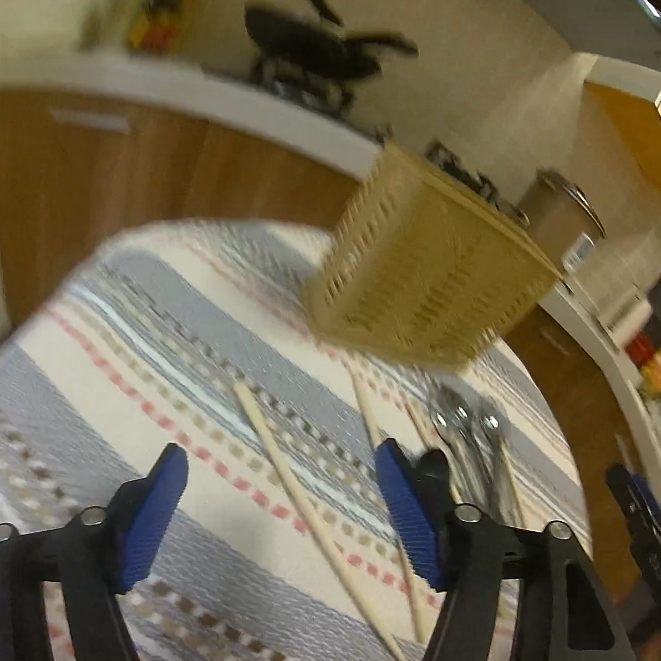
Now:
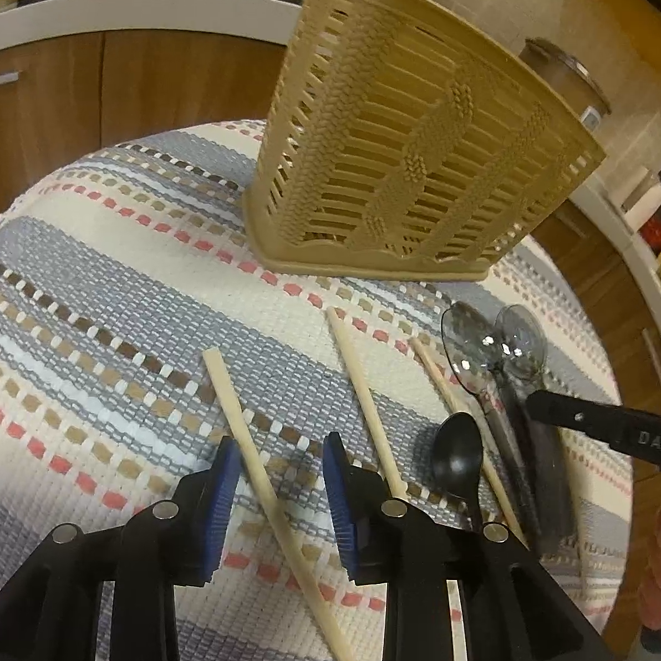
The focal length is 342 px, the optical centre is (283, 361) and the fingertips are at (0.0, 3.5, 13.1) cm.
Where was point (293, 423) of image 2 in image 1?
[325, 432]
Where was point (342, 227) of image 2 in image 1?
[370, 319]
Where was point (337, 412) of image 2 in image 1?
[354, 434]
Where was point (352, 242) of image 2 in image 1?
[375, 329]
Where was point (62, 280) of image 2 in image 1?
[178, 307]
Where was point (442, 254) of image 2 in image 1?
[433, 347]
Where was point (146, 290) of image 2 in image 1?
[238, 331]
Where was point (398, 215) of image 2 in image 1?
[407, 317]
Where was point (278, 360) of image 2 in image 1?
[318, 393]
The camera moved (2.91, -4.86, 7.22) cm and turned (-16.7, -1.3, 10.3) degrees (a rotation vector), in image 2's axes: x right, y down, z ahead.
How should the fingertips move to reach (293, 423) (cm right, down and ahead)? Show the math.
In image 1: (325, 432)
Lens distortion: small
Corrected for the turn = (325, 432) rotated by (16.7, 1.3, -10.3) degrees = (335, 323)
Disparity in y = 323 - 423 = -100 px
Pixels from centre = 323 - 361 = -38 px
Depth = (focal length * move down - pixels from centre * move ahead) / disparity = (342 * (-4.86) - (-38) * 7.22) / (-100) = (-1662.12 - (-274.36)) / (-100) = -1387.76 / (-100) = 13.9 cm
Right of the camera = (x - centre x) * depth / focal length = (293 - 283) * 13.9 / 342 = 0.4 cm
Down from the camera = (y - centre y) * depth / focal length = (423 - 361) * 13.9 / 342 = 2.5 cm
Offset = (right, down, depth) - fingertips = (0.4, 2.5, 13.9) - (0.0, 3.5, 13.1) = (0.4, -1.0, 0.8) cm
Is that point where the fingertips would close? maybe
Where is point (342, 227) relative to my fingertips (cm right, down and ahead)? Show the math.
In image 1: (370, 319)
Lens distortion: too large to triangulate
Depth: about 15.4 cm
Right of the camera: about 2.8 cm
Down from the camera: about -6.4 cm
Offset = (right, down, depth) - fingertips = (2.8, -6.4, 15.4) - (0.0, 3.5, 13.1) = (2.8, -9.9, 2.3) cm
Is that point where the fingertips would close? no
